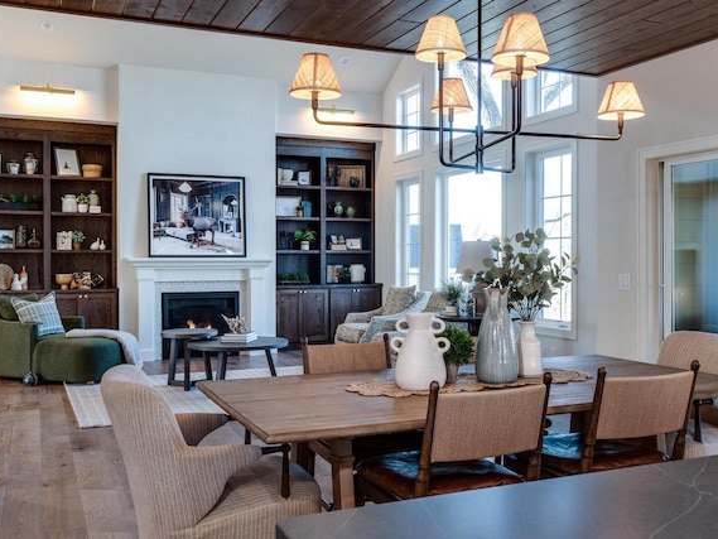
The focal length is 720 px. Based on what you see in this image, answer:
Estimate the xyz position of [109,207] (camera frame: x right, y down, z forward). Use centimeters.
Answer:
(-315, -78, 907)

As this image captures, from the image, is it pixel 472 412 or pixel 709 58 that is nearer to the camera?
pixel 472 412

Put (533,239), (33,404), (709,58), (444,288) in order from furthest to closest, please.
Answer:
(444,288)
(33,404)
(709,58)
(533,239)

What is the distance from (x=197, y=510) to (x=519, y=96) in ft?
6.53

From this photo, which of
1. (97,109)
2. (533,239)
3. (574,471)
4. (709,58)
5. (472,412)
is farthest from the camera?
(97,109)

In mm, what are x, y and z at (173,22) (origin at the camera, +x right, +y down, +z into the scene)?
(-1020, -1360, 3958)

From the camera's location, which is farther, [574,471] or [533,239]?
[533,239]

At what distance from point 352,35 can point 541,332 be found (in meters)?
3.75

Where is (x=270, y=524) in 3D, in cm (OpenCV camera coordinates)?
(-27, 79, 222)

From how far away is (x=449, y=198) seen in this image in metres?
8.54

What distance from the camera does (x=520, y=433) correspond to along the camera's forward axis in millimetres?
2156

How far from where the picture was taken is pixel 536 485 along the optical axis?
119cm

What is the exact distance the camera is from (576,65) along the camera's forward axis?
507cm

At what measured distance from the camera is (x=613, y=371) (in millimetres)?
3128

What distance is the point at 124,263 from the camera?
858 cm

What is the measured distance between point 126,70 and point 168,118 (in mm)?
713

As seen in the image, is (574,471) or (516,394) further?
(574,471)

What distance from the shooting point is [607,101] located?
3.44 meters

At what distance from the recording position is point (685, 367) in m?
3.40

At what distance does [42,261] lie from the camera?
8850 mm

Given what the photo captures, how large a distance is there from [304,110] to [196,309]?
2989 mm

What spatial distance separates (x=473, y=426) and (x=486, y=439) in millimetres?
69

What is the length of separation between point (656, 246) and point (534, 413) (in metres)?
3.49
